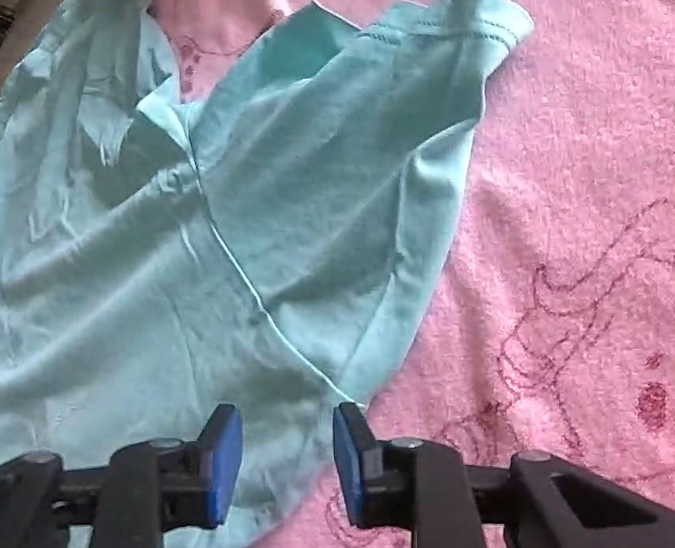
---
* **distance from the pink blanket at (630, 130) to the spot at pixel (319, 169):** 11.2 cm
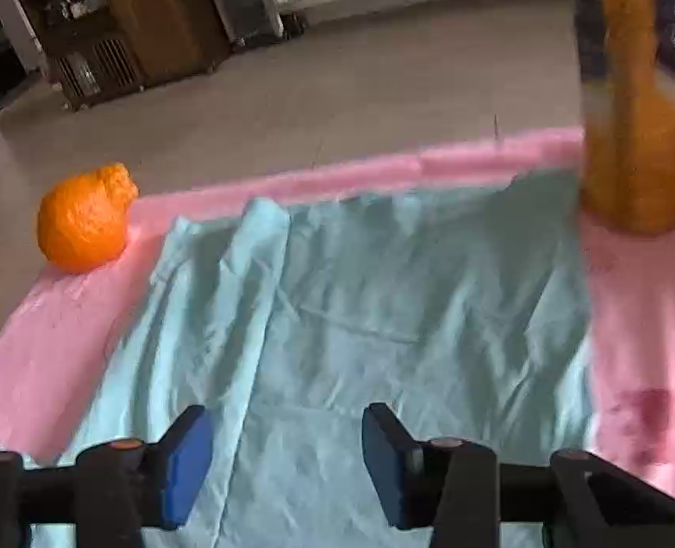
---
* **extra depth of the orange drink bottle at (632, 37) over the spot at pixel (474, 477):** 21.3 cm
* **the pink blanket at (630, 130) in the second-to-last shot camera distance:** 16.0 cm
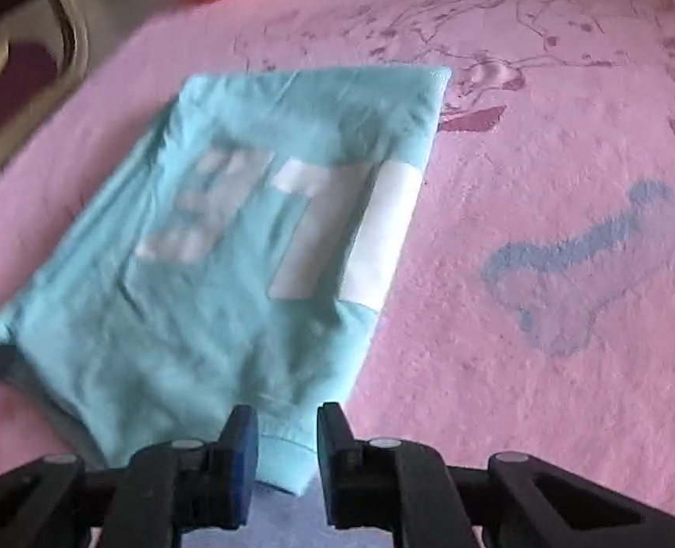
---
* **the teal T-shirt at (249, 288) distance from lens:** 28.2 cm
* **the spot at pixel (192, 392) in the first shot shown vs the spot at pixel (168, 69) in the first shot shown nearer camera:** The spot at pixel (192, 392) in the first shot shown
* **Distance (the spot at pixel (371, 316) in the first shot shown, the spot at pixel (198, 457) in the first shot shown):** 10.3 cm
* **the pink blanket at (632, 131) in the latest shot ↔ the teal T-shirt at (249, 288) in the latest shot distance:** 22.8 cm
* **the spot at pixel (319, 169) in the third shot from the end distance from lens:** 21.5 cm
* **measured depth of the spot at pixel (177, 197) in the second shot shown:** 61.6 cm
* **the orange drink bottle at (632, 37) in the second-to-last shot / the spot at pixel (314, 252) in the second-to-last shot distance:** 29.1 cm
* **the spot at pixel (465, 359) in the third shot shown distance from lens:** 23.4 cm
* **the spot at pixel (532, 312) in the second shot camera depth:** 35.7 cm
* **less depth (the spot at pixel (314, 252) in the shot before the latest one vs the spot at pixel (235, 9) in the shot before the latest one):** The spot at pixel (314, 252) in the shot before the latest one
